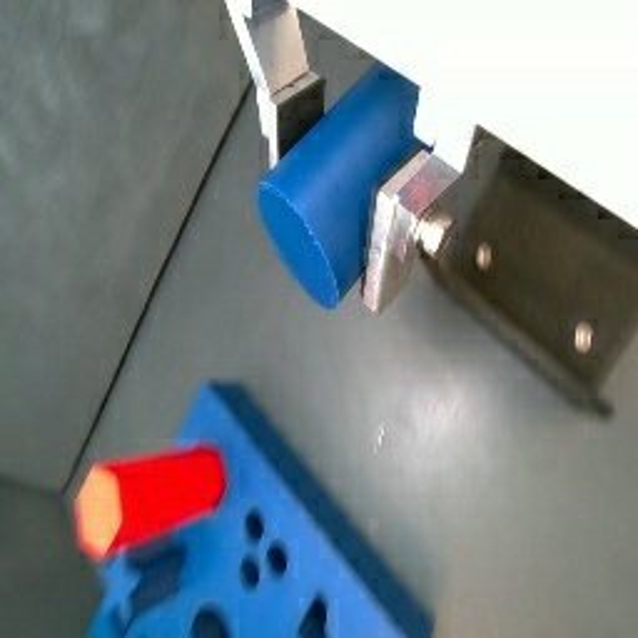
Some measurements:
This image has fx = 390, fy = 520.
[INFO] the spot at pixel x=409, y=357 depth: 12 inches.
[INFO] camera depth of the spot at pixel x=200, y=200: 17 inches.
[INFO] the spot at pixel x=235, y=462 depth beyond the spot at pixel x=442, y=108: 9 inches.
